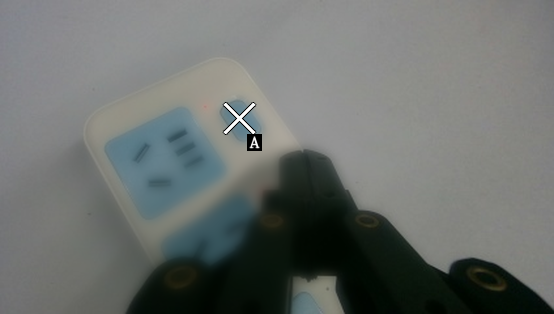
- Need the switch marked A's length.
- 1.8 centimeters
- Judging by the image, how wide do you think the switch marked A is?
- 1.1 centimeters
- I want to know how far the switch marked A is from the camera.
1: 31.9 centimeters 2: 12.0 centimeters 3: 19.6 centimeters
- 2
